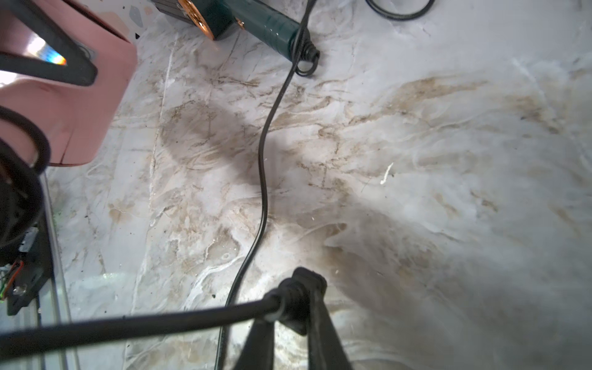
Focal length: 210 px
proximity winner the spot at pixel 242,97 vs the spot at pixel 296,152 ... spot at pixel 296,152
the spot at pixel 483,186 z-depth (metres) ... 0.131
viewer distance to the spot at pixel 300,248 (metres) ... 0.161
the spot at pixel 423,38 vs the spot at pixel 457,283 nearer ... spot at pixel 457,283
